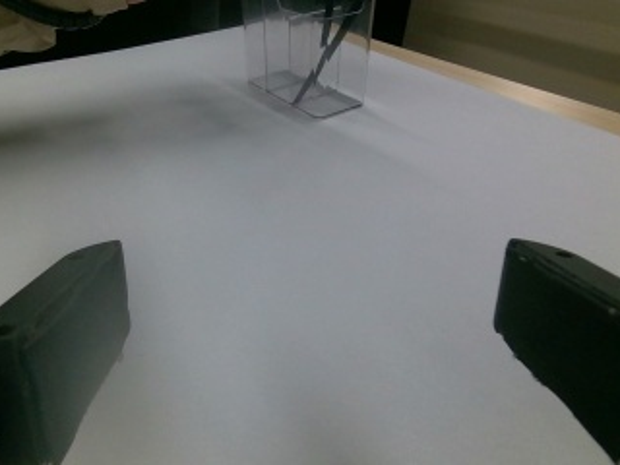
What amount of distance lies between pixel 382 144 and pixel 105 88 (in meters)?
0.31

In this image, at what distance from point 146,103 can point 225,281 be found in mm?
271

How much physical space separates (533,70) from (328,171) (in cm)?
132.5

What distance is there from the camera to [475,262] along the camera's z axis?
0.789ft

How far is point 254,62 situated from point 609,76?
124.4cm

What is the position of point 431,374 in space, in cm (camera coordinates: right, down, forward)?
(5.1, 6.1, 18.4)

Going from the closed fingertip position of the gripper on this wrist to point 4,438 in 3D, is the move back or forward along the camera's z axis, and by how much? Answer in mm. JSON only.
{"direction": "back", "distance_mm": 55}

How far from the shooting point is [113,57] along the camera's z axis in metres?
0.53

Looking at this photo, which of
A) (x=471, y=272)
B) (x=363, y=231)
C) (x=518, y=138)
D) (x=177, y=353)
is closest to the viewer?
(x=177, y=353)

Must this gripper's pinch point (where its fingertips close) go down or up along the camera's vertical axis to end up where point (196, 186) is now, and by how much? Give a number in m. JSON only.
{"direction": "up", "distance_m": 0.039}

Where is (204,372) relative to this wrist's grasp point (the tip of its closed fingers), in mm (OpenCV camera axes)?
(-46, 55, 69)

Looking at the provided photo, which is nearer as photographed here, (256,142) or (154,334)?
(154,334)

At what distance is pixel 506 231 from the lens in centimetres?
26.2

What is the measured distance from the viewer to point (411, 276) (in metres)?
0.23

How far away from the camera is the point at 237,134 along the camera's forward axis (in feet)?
1.17

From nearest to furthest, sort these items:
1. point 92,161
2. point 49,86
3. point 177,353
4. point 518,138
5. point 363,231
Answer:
point 177,353, point 363,231, point 92,161, point 518,138, point 49,86

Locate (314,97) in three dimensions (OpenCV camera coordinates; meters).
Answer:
(0.003, -0.118, 0.372)

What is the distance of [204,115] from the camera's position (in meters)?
0.39

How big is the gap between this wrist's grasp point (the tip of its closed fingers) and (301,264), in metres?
0.12

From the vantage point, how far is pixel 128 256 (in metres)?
0.24

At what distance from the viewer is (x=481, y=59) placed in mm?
1438

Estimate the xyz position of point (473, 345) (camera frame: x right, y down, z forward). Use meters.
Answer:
(0.073, 0.051, 0.197)

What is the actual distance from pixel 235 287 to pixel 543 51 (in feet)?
4.74

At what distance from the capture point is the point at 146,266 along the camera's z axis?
0.23 m

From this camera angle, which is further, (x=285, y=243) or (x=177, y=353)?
(x=285, y=243)

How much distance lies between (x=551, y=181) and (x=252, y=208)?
0.682ft

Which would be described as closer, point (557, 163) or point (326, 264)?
point (326, 264)
